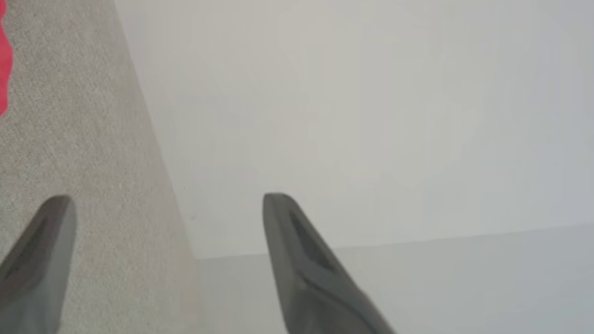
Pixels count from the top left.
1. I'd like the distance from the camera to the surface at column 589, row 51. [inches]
Roughly 25.2 in from the viewpoint.
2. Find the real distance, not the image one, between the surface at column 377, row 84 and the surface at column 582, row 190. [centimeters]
It comes to 33.1 cm.
